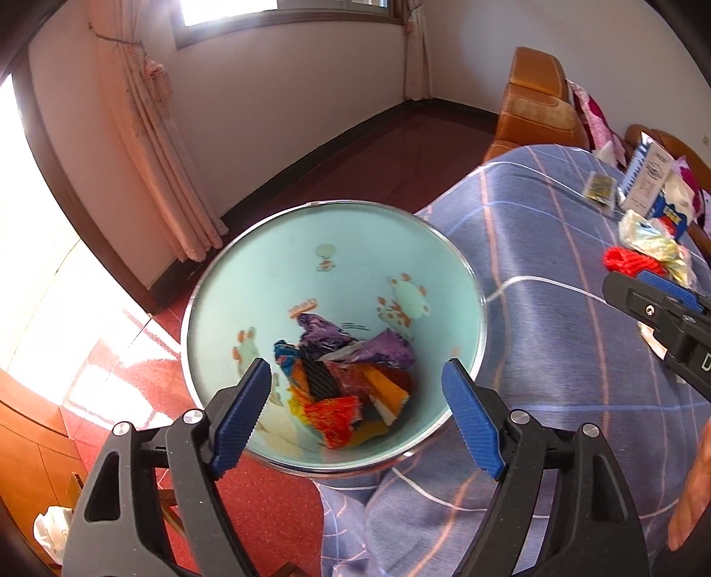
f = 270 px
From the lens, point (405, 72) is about 175.4cm away.
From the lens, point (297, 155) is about 129.9cm away.
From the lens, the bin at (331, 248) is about 28.4cm away.
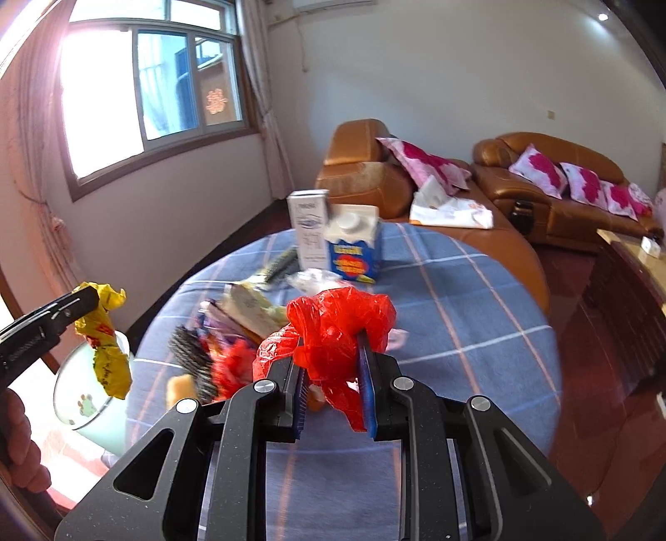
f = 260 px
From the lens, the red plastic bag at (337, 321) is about 10.5cm away.
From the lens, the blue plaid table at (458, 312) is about 30.2cm away.
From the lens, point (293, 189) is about 271.3cm away.
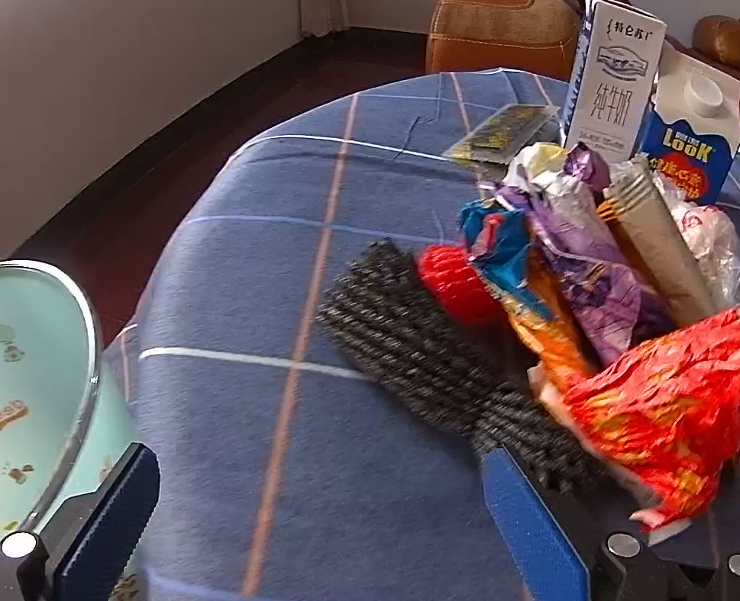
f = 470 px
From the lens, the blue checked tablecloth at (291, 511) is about 14.2cm away.
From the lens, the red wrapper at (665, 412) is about 11.5cm away.
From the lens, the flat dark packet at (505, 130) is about 32.0cm away.
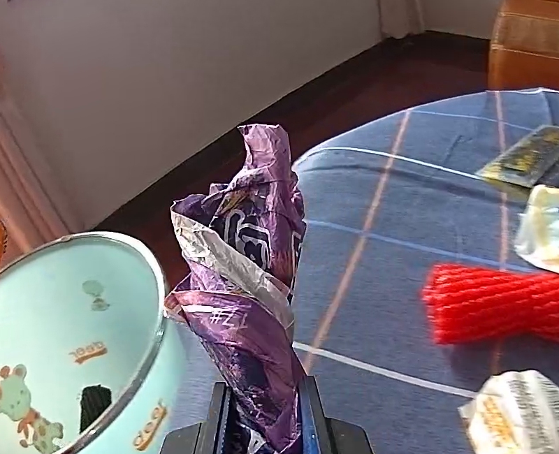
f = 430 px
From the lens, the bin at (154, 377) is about 23.5cm away.
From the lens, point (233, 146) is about 165.2cm away.
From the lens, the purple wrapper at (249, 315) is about 11.6cm away.
